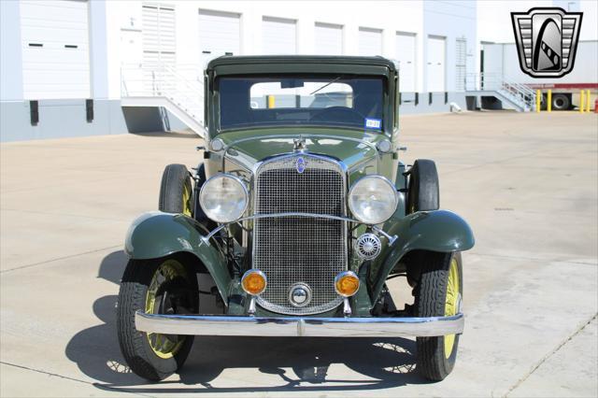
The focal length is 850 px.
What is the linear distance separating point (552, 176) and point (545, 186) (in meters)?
1.57

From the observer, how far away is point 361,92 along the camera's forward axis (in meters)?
6.12

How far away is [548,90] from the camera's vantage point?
1732 inches

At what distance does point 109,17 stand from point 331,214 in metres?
22.6

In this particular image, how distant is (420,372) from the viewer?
196 inches

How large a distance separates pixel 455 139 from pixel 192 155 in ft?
28.6

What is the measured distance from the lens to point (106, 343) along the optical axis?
18.8ft

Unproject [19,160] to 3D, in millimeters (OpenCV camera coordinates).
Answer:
(-5956, -825, 18125)

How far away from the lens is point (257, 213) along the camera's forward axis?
4.90 m

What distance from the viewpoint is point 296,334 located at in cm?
452

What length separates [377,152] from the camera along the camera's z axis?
5633mm

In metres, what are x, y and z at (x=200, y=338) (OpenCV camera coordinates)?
(-0.67, 0.95, 5.82)

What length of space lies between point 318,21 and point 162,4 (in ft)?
29.4

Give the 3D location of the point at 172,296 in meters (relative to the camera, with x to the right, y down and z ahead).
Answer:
(-0.77, 0.59, 5.17)

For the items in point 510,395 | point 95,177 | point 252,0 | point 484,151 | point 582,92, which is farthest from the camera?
point 582,92

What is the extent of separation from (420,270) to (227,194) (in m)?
1.21

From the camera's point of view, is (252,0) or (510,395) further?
(252,0)

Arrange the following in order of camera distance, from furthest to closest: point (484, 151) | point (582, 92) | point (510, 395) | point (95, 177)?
point (582, 92) > point (484, 151) > point (95, 177) > point (510, 395)

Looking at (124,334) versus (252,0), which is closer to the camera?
(124,334)

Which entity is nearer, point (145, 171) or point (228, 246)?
point (228, 246)

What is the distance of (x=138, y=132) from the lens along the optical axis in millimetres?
27281

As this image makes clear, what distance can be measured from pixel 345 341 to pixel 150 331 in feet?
5.53

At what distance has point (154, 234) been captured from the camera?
4.89 metres
